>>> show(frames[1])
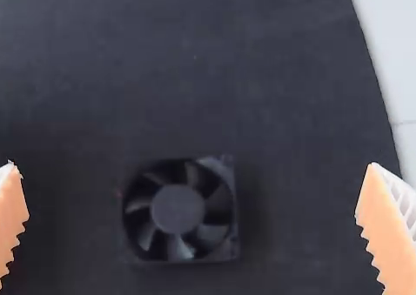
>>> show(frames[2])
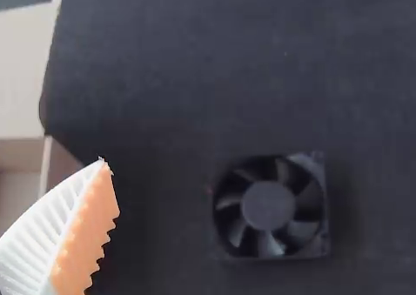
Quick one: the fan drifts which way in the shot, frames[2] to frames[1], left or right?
left
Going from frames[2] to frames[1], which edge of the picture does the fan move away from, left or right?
right
